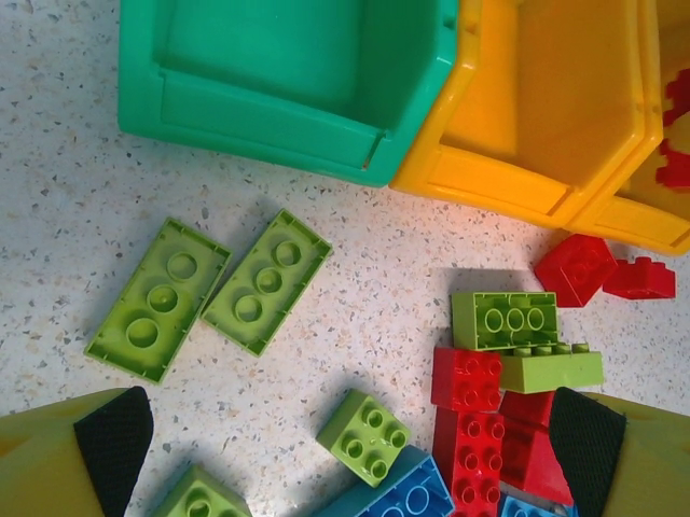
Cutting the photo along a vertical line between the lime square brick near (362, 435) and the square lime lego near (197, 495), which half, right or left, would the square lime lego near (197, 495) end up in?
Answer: left
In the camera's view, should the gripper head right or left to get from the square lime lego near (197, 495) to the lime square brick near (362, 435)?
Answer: right
